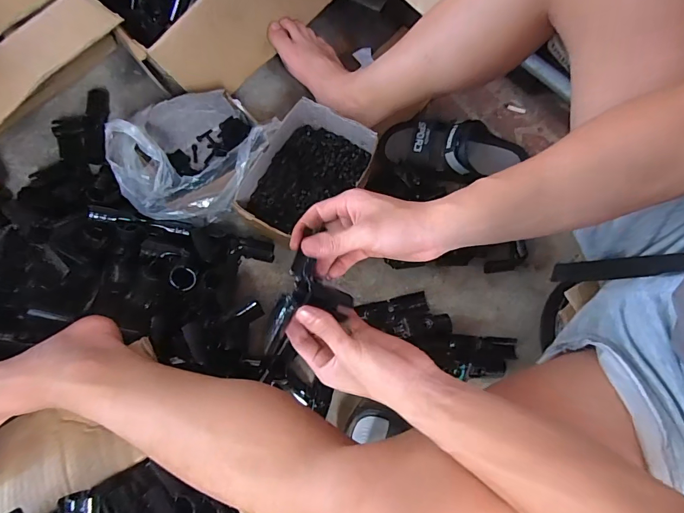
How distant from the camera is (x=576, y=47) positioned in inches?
15.11

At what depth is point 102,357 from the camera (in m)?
0.447

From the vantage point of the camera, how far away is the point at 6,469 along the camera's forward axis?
1.476ft

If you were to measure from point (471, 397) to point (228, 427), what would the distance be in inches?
9.23

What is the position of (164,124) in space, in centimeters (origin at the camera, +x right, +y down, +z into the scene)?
(-29.1, -21.5, 64.4)

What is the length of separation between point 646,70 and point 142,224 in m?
0.611

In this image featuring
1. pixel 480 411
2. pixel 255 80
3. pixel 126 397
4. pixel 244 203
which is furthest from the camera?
pixel 255 80

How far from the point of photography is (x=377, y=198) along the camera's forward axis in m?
0.369

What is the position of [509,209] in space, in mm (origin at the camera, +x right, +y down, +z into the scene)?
(149, -42, 348)

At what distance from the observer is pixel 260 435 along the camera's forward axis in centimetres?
38.4

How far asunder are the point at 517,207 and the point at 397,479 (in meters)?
0.254

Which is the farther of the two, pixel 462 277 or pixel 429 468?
pixel 462 277

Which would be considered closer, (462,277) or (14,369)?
(14,369)

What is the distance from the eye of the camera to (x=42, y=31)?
2.005 ft

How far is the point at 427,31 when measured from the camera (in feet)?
1.609

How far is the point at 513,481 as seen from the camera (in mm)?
300

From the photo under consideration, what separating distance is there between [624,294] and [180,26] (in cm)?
69.3

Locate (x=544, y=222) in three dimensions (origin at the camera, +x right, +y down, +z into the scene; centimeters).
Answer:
(18.2, -3.1, 35.3)

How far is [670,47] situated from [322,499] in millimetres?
495

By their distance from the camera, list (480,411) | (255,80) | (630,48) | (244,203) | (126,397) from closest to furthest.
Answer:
1. (480,411)
2. (630,48)
3. (126,397)
4. (244,203)
5. (255,80)

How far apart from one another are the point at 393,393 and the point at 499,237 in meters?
0.173

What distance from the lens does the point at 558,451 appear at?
0.300 meters

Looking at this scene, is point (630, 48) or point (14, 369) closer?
point (630, 48)
